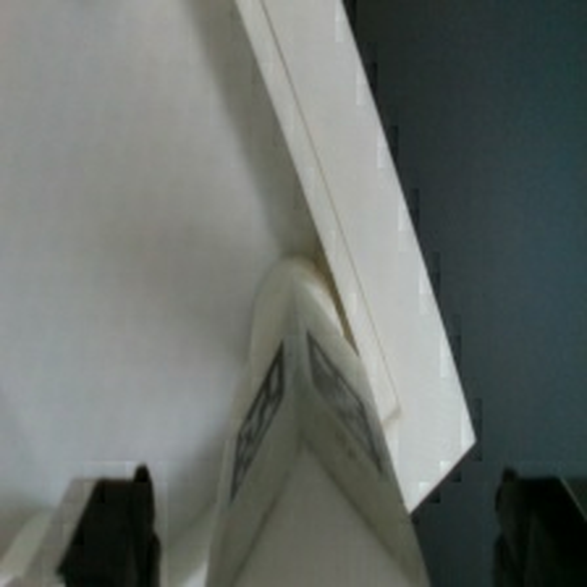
Could you estimate how far the spot at pixel column 276, row 179 is from the camera? Along the camera's viewing axis, the spot at pixel column 276, row 179 is 6.1 inches out.
From this vantage point, how far off is the spot at pixel column 373, row 386? The estimated depth of the spot at pixel column 373, row 386 from the camera is 5.6 inches.
From the camera, how far is the spot at pixel column 74, row 171? The z-distance from the camera to the spot at pixel column 74, row 171 is 5.9 inches.
Checking: how far is the spot at pixel column 428, row 197 from the spot at pixel column 276, row 179? distance from the spot at pixel column 428, row 197 to the spot at pixel column 276, row 179 is roughly 2.4 inches
depth from camera for the spot at pixel column 473, row 370 The camera is separated from the spot at pixel column 473, row 370 by 6.9 inches.
Range to the spot at pixel column 347, row 336? The spot at pixel column 347, row 336 lies at roughly 5.7 inches from the camera.
How far does the spot at pixel column 347, row 336 sit from the spot at pixel column 473, row 370? Measured point to point, the spot at pixel column 473, row 370 and the spot at pixel column 347, row 336 are 2.6 inches apart.
At what distance from the camera does the spot at pixel column 446, row 187 appear? Relative to the camera, the spot at pixel column 446, row 187 sits at a depth of 6.5 inches.
